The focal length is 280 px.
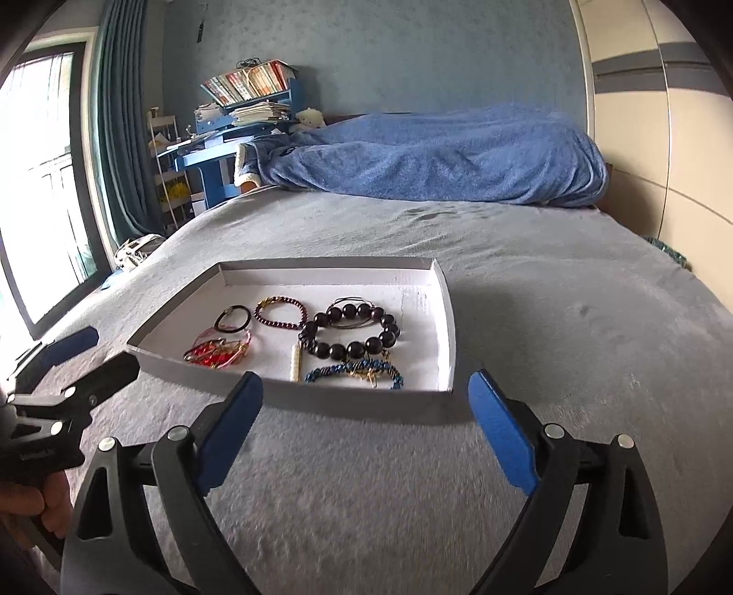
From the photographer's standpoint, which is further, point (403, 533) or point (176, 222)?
point (176, 222)

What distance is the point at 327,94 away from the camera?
1418mm

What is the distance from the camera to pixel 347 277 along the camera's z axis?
1.102 ft

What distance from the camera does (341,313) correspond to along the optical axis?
28.0 cm

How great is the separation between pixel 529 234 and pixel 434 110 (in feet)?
4.37

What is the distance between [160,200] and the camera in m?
1.65

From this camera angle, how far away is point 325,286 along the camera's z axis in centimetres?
34.2

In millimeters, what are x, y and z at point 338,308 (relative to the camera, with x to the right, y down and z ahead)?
(-24, 8, 279)

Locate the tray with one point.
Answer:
(439, 366)

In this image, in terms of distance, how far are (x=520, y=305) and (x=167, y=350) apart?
1.295ft

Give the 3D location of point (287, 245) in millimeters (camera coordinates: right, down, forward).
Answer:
(-139, -101, 499)

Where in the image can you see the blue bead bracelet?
(352, 368)

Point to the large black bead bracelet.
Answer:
[350, 331]

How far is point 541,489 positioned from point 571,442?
0.02 m

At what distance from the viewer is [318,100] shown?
1.45 metres

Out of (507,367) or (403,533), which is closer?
(403,533)

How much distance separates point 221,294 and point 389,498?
322 millimetres

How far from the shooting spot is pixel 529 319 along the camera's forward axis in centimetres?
26.2

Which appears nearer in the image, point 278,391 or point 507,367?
point 278,391

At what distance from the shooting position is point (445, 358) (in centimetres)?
19.1
